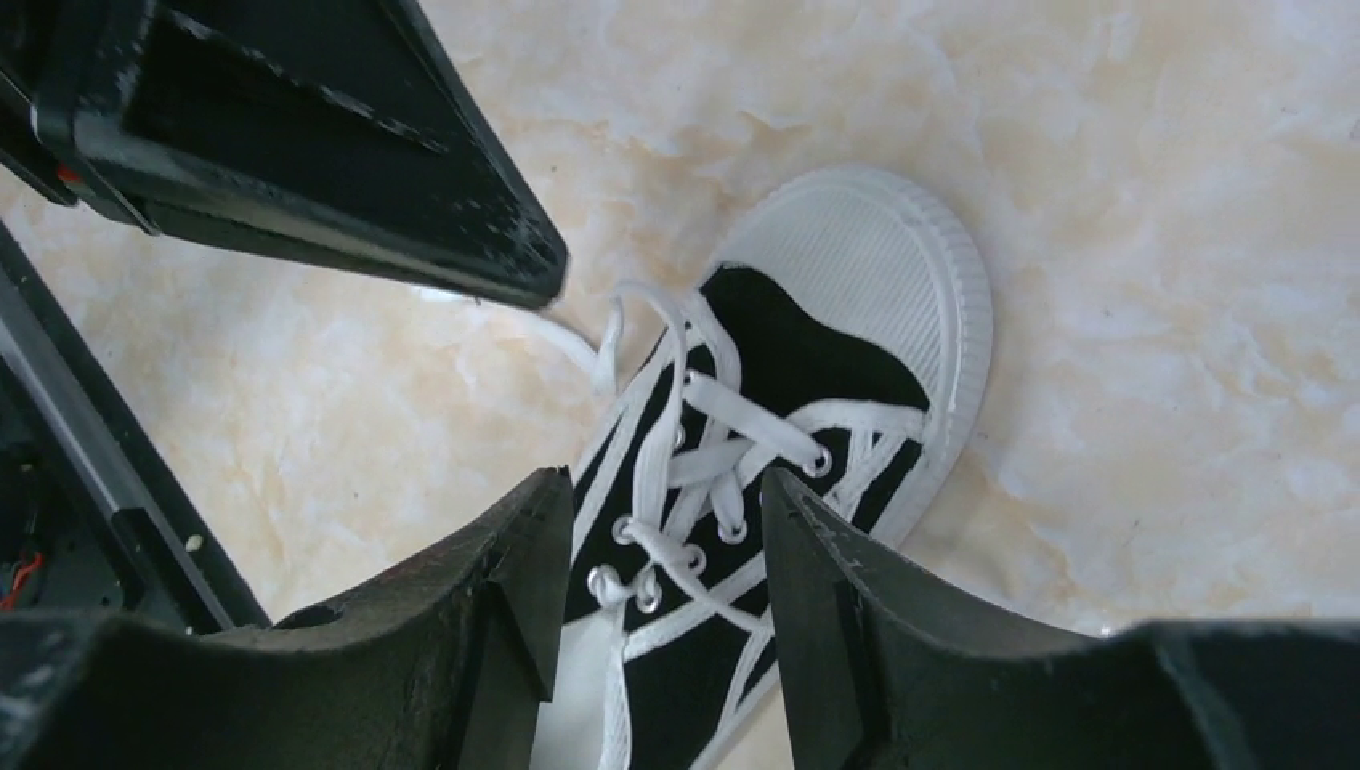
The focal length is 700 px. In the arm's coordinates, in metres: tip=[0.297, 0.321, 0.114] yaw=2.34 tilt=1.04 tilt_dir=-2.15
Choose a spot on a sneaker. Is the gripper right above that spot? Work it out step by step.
Sneaker: at (813, 372)
Where the gripper would land: (725, 484)
Error right in the image ~ 0.024 m
Error up in the image ~ 0.031 m
Image right, in the arm's axes = (cos(yaw), sin(yaw)) = (cos(2.34), sin(2.34)) = (-0.696, 0.718)
Image up, in the arm's axes = (-sin(yaw), cos(yaw)) = (-0.718, -0.696)
Move = error right * image right + error up * image up = 0.024 * (-0.696, 0.718) + 0.031 * (-0.718, -0.696) = (-0.039, -0.004) m
Goal = tip + move = (0.297, 0.321) + (-0.039, -0.004) = (0.258, 0.317) m
Length of the move = sqrt((-0.039)**2 + (-0.004)**2) = 0.039 m
Lined up (within 0.02 m)? 0.039 >= 0.02, so no
